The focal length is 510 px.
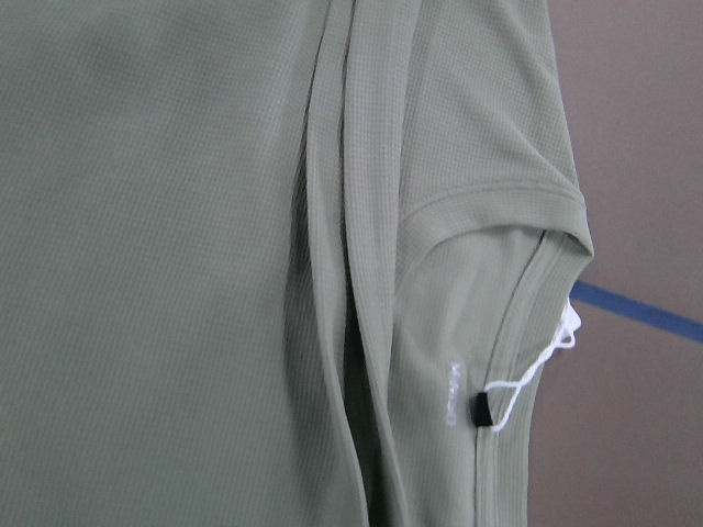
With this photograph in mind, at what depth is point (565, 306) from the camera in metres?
0.241

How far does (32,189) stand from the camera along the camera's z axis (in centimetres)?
19.9

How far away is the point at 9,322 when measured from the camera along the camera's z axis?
0.186 m

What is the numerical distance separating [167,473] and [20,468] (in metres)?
0.049

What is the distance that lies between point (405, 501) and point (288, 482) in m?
0.048

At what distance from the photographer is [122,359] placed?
0.192 m

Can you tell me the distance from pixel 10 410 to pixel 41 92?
0.125m

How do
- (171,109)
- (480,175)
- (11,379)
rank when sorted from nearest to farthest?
(11,379), (171,109), (480,175)

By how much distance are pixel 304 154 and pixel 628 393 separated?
191 millimetres

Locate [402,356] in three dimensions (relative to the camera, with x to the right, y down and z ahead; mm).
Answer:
(21, 40, 217)

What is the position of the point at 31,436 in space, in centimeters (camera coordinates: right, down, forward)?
(-11.4, 6.2, 18.0)

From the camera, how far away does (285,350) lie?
206mm

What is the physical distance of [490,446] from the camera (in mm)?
218

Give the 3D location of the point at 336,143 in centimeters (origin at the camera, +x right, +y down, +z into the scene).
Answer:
(-0.7, -5.4, 23.2)

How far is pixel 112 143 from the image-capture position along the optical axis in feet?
0.688

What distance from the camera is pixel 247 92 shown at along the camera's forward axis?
227 mm

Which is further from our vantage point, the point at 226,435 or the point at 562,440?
the point at 562,440

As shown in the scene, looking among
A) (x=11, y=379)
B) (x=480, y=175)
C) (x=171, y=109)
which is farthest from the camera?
(x=480, y=175)

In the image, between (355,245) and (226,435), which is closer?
(226,435)

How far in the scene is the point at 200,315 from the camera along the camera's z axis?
202 millimetres

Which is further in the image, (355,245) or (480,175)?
(480,175)

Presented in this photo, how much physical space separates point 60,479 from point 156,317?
64 mm
